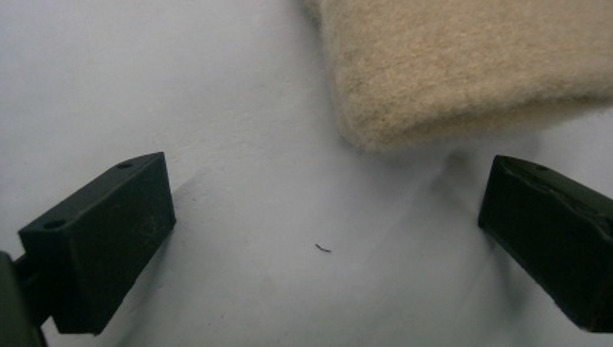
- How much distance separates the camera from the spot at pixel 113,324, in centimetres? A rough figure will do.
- 8 cm
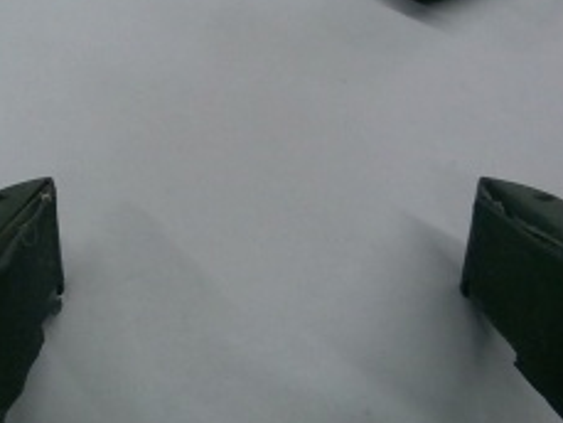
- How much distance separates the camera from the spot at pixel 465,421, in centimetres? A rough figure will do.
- 10 cm
